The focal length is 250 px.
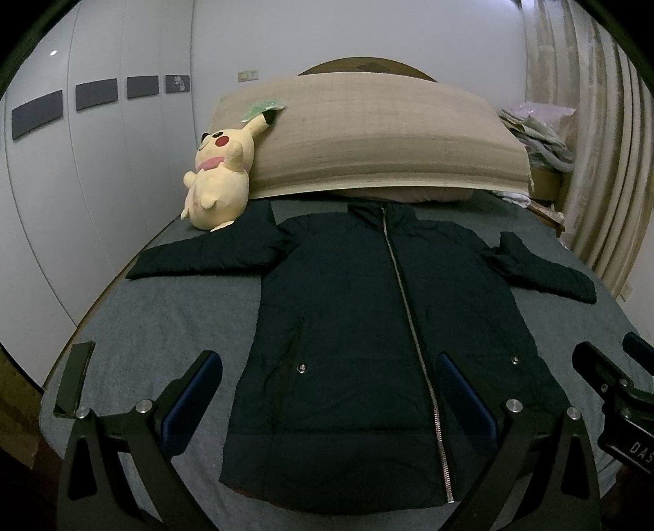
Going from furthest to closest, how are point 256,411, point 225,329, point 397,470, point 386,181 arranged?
1. point 386,181
2. point 225,329
3. point 256,411
4. point 397,470

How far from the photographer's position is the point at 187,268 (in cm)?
43.0

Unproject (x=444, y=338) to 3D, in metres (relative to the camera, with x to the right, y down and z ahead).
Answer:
(0.163, 0.077, 0.315)

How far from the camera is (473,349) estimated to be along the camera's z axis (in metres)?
0.296

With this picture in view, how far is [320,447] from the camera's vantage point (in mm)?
207

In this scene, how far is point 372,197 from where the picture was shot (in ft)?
2.417

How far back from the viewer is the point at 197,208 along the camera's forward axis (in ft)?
1.726

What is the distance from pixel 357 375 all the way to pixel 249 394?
0.412 feet

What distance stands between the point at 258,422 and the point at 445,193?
813 mm

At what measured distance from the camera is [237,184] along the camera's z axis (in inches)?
21.41

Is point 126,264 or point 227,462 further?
point 126,264

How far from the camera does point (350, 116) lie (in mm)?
612

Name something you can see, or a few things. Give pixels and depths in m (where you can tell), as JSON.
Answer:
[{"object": "dark padded jacket", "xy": [367, 326], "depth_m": 0.338}, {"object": "yellow plush toy", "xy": [221, 175], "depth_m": 0.520}, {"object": "grey bedsheet", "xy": [163, 326], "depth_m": 0.336}, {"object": "silver zipper", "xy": [445, 469], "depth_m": 0.174}, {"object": "dark phone-like slab", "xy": [75, 378]}, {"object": "big beige pillow", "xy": [367, 135], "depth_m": 0.604}]

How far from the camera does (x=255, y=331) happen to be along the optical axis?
0.331 m

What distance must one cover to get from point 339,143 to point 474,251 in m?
0.454

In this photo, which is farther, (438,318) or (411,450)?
(438,318)

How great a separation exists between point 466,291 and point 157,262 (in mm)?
616

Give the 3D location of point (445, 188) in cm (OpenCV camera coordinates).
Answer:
(38.4, -30.7, 70.7)
